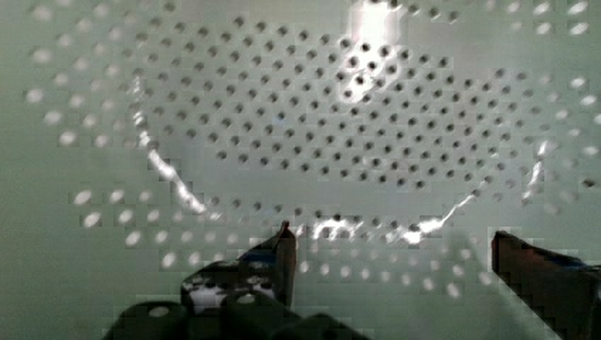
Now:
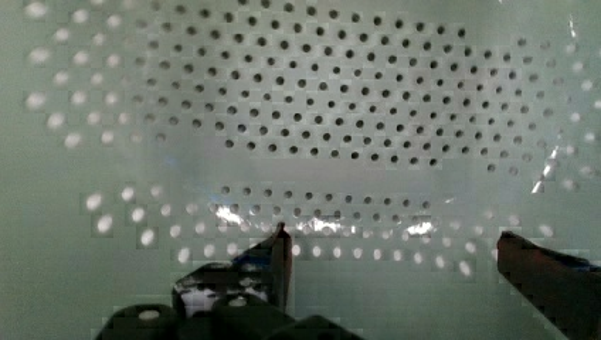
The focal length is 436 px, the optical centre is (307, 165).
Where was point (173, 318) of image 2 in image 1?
on the gripper
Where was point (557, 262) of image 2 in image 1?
on the gripper
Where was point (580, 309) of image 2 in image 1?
on the gripper
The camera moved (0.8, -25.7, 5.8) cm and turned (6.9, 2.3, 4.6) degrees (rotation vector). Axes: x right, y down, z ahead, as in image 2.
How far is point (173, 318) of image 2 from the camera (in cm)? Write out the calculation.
In image 1: it moves with the camera, so can't triangulate
Estimated depth: about 9.7 cm
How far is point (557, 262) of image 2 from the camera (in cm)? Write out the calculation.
In image 1: it moves with the camera, so can't triangulate
Estimated depth: about 13.5 cm
